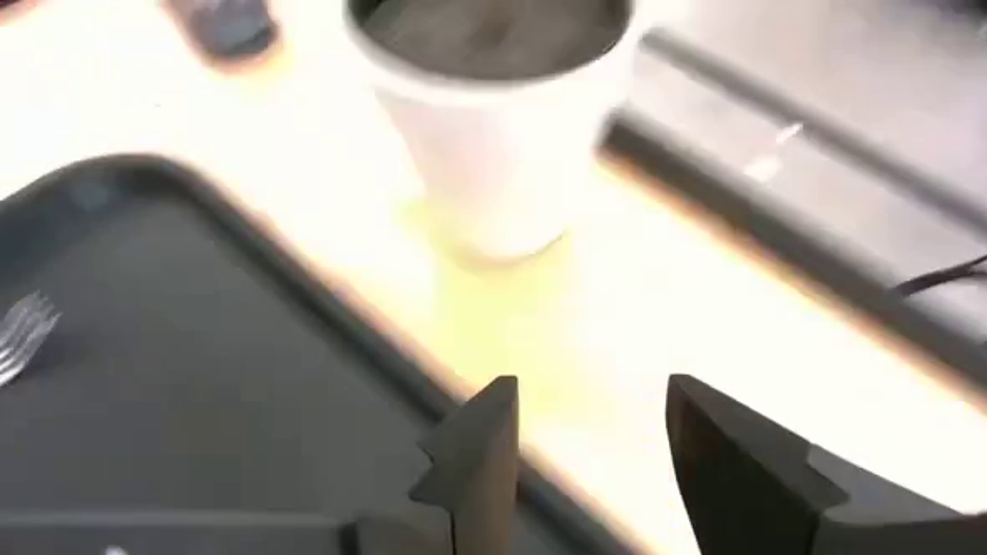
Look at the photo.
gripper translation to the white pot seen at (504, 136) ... 2.3 cm left, then 4.3 cm up, then 11.9 cm forward
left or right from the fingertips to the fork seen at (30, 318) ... Left
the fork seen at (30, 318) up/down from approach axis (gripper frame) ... 5.2 cm down
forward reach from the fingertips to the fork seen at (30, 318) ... 17.0 cm
